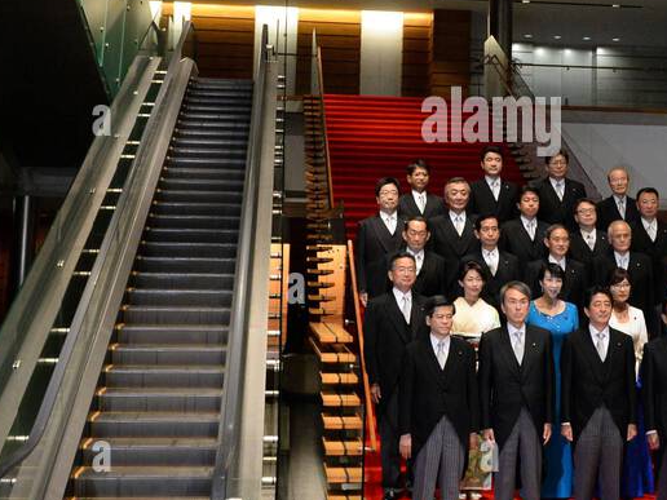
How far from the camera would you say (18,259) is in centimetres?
1743

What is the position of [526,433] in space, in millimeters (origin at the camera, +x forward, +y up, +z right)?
(6490, -1074, 1135)

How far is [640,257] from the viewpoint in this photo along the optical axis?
8538 millimetres

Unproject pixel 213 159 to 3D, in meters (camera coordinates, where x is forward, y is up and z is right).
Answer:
(12.15, 0.98, -1.25)

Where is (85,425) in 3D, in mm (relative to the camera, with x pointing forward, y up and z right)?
(7561, -1123, -1567)

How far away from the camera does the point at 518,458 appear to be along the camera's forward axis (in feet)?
21.6

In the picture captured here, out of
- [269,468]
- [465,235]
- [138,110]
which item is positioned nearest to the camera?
[269,468]

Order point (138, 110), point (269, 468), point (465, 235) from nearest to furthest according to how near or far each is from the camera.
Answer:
point (269, 468)
point (465, 235)
point (138, 110)

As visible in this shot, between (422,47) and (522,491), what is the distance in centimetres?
1689

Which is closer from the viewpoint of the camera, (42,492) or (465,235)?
(42,492)

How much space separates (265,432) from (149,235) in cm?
439

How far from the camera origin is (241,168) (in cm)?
1197

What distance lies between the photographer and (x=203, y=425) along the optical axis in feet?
25.1

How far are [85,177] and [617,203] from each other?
4344 mm

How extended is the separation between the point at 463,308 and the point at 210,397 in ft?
6.24

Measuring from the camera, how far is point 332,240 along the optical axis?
11.4 metres

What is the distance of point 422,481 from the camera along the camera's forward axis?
6.47 metres

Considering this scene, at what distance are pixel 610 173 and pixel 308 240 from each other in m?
3.88

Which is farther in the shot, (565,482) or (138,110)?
(138,110)

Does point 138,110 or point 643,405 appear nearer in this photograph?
point 643,405

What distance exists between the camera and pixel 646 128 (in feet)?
53.3

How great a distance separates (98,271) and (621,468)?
156 inches

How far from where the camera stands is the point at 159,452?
7316 millimetres
